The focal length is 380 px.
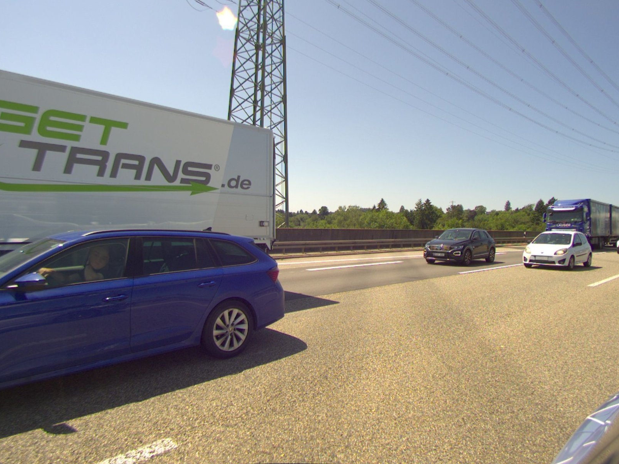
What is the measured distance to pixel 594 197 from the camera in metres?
30.9

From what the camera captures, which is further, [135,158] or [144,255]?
[135,158]

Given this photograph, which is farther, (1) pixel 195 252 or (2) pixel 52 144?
(2) pixel 52 144

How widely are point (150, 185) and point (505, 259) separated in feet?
57.3

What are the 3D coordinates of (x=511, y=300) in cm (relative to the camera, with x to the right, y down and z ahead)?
(418, 137, 820)

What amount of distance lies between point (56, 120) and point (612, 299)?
11.2 meters

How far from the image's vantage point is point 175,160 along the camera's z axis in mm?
7097

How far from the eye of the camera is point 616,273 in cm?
1354

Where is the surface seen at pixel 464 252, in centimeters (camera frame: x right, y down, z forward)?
(634, 81, 1604)

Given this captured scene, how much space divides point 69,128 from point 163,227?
2958 millimetres

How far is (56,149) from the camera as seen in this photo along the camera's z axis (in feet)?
18.8

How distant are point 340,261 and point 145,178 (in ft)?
36.4

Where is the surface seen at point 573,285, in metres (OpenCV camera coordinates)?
(6.93, 1.36, 10.49)

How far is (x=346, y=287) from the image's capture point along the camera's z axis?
9600 millimetres

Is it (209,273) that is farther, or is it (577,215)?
(577,215)

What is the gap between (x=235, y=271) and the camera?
177 inches

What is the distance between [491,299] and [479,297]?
0.25 meters

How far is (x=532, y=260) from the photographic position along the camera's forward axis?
15586 mm

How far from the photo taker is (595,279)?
11.9 metres

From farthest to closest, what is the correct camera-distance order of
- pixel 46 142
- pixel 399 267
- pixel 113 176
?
pixel 399 267 → pixel 113 176 → pixel 46 142

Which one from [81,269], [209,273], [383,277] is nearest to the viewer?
[81,269]

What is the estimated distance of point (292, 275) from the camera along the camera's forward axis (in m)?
11.8

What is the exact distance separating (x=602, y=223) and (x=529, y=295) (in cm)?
3057
